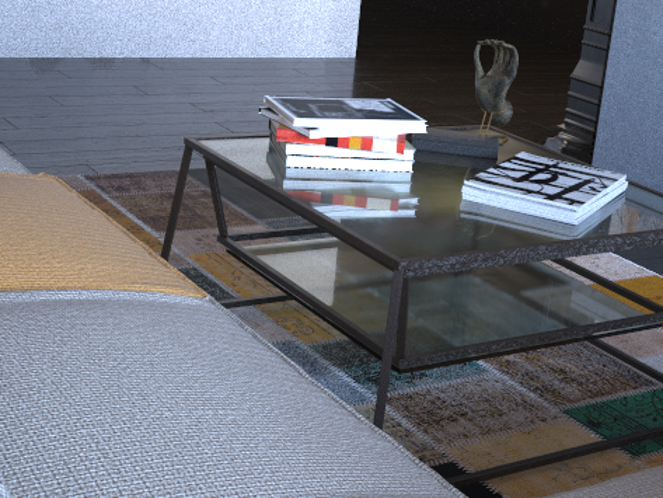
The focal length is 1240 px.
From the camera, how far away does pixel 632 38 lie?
3.87 meters

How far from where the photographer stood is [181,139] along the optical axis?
13.6ft

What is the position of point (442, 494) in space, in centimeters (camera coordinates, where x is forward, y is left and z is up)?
(129, -12, -26)

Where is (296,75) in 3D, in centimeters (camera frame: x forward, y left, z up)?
(543, 15, 75)

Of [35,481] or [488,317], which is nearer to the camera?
[35,481]

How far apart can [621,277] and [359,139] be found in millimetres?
1117

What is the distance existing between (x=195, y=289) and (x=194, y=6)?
3.86 metres

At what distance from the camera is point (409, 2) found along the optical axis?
818cm

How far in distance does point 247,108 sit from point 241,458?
11.6 ft

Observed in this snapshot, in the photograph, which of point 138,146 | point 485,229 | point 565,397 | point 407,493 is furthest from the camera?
point 138,146

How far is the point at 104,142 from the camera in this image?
401 centimetres

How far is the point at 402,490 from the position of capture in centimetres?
127

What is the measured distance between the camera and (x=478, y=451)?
2167 millimetres

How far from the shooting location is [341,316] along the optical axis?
2142 mm

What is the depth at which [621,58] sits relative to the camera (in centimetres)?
392

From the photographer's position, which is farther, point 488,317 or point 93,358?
point 488,317

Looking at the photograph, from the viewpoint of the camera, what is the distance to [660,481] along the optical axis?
1339 mm

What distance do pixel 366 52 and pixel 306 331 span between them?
3.75 m

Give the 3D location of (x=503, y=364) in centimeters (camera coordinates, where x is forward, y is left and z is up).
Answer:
(254, -36, -24)

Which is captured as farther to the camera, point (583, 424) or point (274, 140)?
point (274, 140)

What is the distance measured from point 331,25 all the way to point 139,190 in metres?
2.59

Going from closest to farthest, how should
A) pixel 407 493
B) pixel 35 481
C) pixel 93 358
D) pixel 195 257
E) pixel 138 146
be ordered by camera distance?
pixel 35 481
pixel 407 493
pixel 93 358
pixel 195 257
pixel 138 146

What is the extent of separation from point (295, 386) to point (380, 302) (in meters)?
0.82
